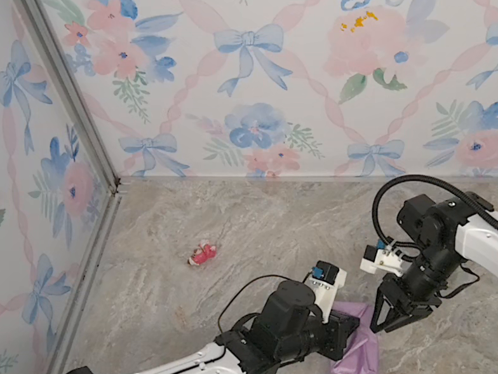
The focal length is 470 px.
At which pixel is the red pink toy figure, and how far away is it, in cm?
(203, 252), 106.2 cm
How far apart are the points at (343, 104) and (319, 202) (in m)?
0.249
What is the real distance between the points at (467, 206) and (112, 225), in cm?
88.2
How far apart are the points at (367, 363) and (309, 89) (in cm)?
63.0
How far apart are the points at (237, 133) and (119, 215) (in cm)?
36.0
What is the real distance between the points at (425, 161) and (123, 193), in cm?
80.1
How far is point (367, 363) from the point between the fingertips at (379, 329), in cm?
6.5
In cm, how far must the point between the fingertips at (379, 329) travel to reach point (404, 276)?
11.1
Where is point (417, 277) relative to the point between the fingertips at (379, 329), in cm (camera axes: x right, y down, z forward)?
4.9, -9.8, -7.1
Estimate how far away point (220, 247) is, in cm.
111.0
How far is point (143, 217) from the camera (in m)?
1.165
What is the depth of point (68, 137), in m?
1.094
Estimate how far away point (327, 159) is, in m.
1.242
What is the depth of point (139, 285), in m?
1.041
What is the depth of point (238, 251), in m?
1.099
